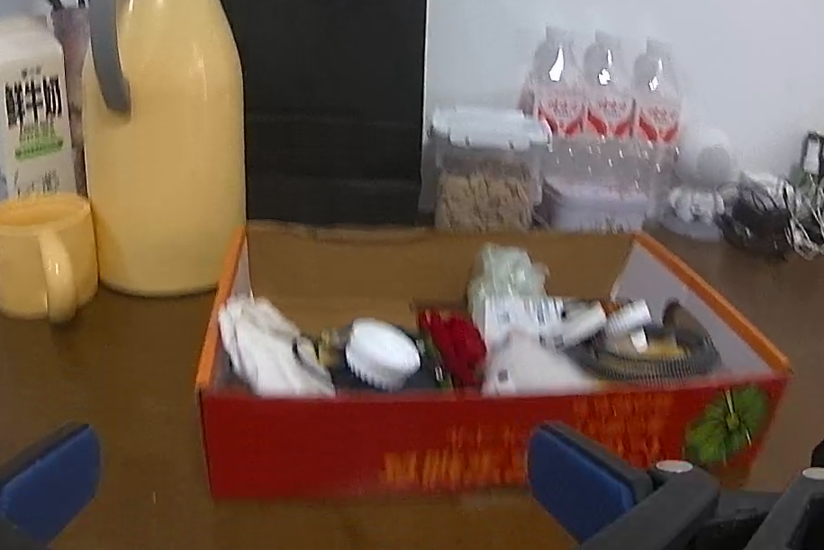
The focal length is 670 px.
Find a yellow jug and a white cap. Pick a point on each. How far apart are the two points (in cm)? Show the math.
Yellow jug: at (162, 68), depth ≈ 49.8 cm
White cap: at (382, 352), depth ≈ 36.8 cm
Offset in the image plane ≈ 25.3 cm
Depth offset = 49.8 - 36.8 = 13.0 cm
Distance = √(offset in the image plane² + depth offset²) = √(25.3² + 13.0²) = 28.4 cm
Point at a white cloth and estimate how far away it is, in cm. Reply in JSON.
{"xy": [257, 336], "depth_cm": 34.7}
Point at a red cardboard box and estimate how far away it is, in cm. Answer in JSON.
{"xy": [357, 442], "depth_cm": 31.5}
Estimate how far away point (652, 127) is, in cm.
69.7
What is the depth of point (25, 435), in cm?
37.7
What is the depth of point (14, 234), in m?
0.49
